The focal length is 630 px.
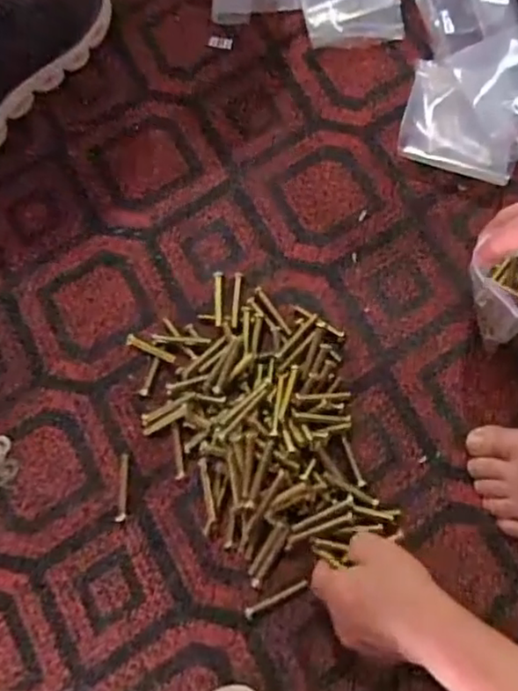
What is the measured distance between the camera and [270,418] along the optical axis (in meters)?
0.546

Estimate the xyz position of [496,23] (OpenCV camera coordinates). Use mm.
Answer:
(229, -314, 546)

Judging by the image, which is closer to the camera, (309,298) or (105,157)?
(309,298)

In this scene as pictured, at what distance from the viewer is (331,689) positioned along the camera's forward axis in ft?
1.729

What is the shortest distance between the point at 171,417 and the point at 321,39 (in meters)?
0.392

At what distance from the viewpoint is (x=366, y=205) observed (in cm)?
57.6

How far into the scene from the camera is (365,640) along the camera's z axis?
0.455 m

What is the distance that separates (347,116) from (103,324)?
305mm

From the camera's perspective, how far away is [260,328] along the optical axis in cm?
56.9

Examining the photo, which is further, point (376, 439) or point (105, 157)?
point (105, 157)

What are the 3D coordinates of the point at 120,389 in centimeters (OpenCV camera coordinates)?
(-11.6, 3.3, 59.6)

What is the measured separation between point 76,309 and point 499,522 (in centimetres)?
41.4

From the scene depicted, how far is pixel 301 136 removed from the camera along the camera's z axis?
596mm

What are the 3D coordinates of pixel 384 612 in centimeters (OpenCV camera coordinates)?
(8.7, 17.3, 43.6)

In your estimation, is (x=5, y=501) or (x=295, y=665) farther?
(x=5, y=501)

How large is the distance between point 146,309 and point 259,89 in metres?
0.243

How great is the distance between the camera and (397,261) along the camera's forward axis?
563 mm

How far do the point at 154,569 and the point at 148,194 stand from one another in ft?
1.095

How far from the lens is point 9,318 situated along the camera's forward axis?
622mm

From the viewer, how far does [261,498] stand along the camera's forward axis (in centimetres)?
52.8

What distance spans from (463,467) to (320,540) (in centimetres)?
13.2
